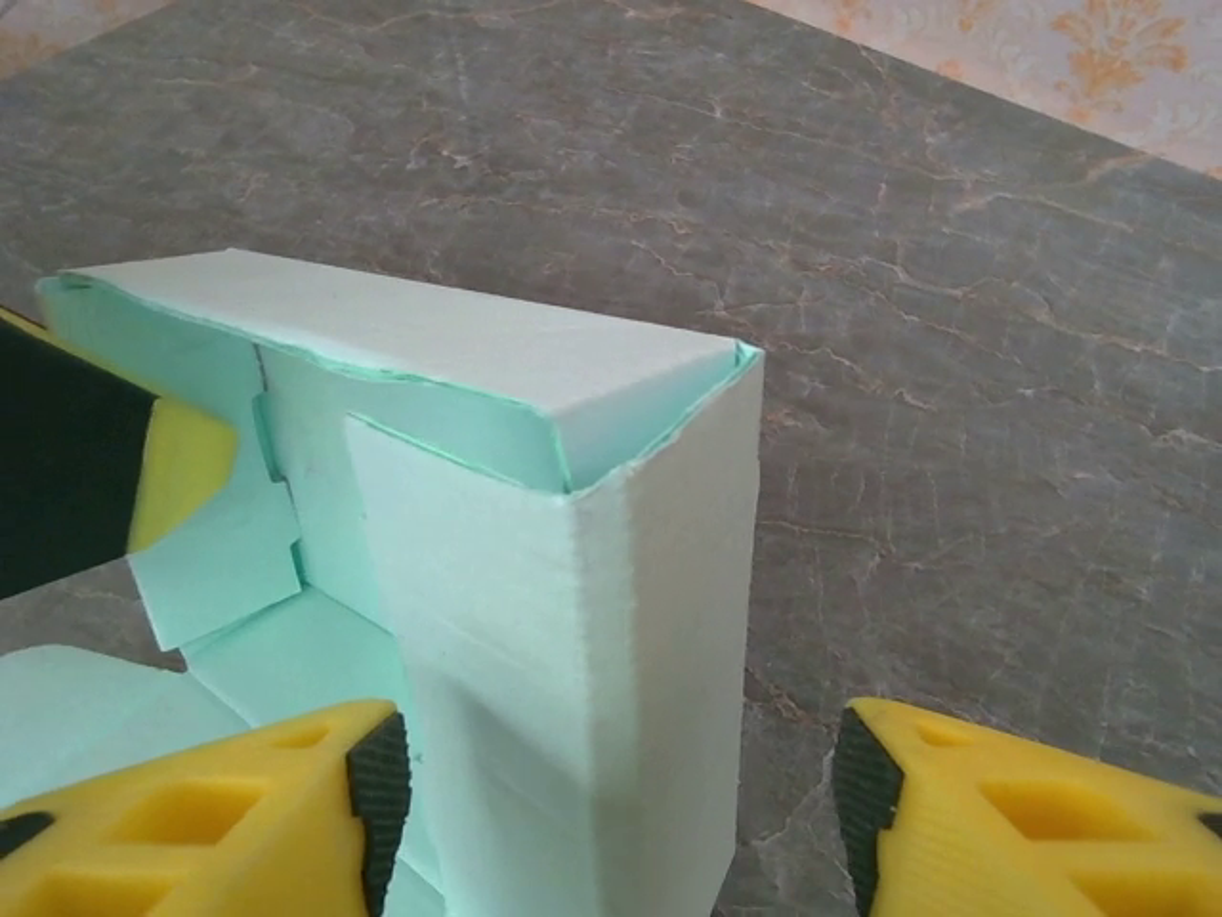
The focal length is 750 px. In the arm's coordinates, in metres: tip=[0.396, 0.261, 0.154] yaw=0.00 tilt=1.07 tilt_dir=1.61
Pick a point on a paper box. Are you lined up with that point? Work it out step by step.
Paper box: pixel (482, 520)
Spot straight below the gripper: (621, 733)
Gap right in the picture: about -0.014 m
Gap up in the picture: about 0.017 m
Picture right, in the arm's axes = (cos(yaw), sin(yaw)) = (cos(0.00), sin(0.00)) = (1.000, 0.000)
Picture up, in the arm's axes = (-sin(yaw), cos(yaw)) = (0.000, 1.000)
Move = gap right * picture right + gap up * picture up = -0.014 * (1.000, 0.000) + 0.017 * (0.000, 1.000) = (-0.014, 0.017) m
Goal = tip + move = (0.396, 0.261) + (-0.014, 0.017) = (0.382, 0.278) m
Length of the move = sqrt((-0.014)^2 + 0.017^2) = 0.022 m
Lined up (within 0.02 m)? 0.022 >= 0.02, so no
